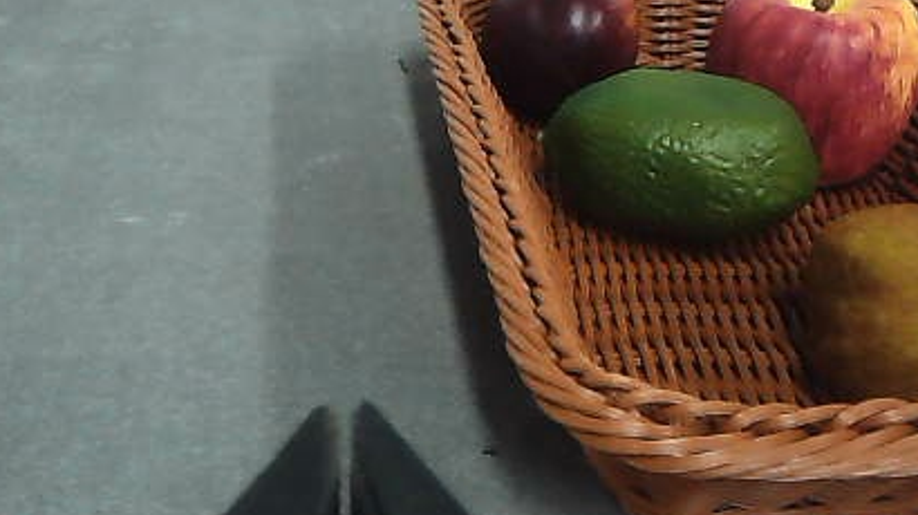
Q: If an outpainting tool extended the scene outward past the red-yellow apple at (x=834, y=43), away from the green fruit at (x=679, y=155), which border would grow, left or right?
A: right
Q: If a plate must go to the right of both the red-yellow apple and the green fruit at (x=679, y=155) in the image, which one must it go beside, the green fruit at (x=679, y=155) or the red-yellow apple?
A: the red-yellow apple
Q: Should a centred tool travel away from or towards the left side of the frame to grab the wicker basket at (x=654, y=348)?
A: away from
